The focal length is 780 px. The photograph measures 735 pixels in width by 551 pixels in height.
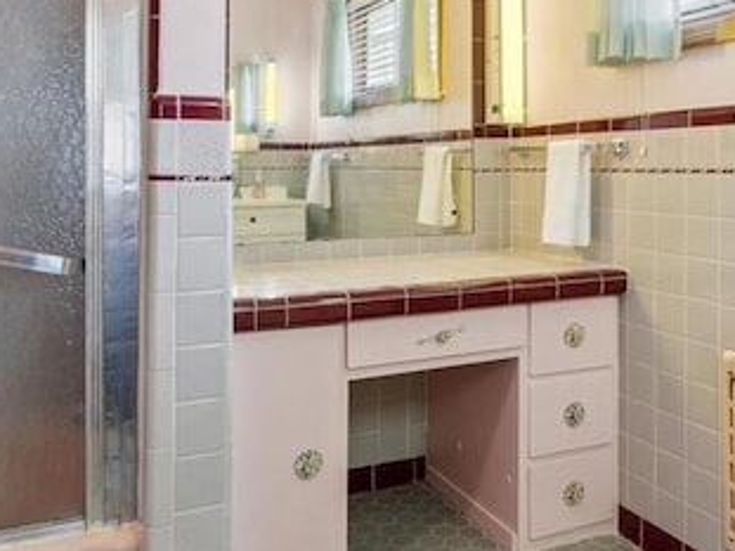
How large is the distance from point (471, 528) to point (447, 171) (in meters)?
1.11

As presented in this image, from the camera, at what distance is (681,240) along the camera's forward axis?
193 centimetres

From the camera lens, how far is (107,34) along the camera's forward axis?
1477 mm

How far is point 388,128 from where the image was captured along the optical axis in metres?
2.47

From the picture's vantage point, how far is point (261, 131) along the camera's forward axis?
2312 mm

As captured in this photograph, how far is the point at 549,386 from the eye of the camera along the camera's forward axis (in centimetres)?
206

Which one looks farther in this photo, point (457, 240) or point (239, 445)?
point (457, 240)

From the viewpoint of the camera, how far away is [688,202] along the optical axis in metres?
1.90

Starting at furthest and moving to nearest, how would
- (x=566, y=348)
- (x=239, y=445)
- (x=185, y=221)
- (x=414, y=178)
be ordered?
(x=414, y=178), (x=566, y=348), (x=239, y=445), (x=185, y=221)

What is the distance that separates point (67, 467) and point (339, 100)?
1.35 meters

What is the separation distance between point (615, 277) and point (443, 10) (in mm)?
1049

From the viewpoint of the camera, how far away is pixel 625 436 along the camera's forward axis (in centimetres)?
215

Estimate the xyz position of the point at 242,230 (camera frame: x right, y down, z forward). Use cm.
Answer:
(-36, -13, 232)

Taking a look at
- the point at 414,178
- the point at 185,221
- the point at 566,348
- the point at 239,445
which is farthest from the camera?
the point at 414,178

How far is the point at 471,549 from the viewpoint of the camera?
6.98ft

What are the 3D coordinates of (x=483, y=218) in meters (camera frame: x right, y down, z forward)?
(0.39, -0.19, 2.61)

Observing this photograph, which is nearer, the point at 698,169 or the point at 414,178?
the point at 698,169

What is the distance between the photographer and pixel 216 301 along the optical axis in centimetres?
151

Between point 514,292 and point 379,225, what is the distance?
2.15ft

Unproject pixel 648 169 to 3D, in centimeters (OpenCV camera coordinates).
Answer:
(74, -28, 203)

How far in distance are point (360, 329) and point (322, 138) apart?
78 cm

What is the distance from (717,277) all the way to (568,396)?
50cm

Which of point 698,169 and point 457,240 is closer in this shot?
point 698,169
